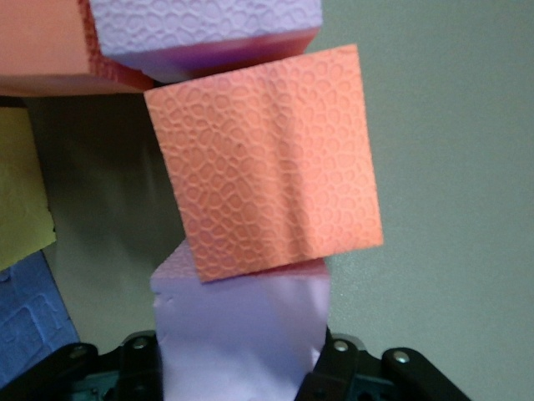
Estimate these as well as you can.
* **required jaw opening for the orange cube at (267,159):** 2.2 inches
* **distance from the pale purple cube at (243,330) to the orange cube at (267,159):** 2.3 inches
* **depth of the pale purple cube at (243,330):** 4.3 inches
